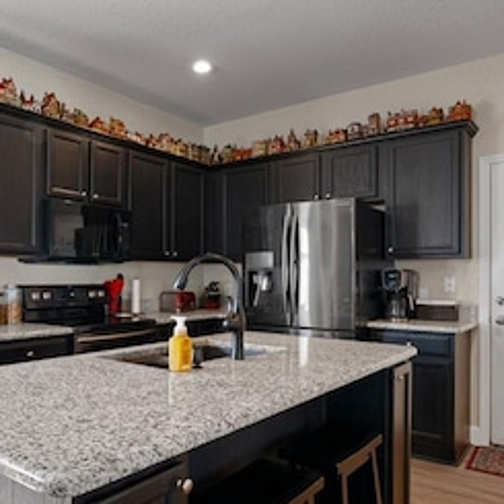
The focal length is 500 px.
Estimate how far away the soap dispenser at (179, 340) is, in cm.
168.0
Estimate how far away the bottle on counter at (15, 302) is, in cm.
344.3
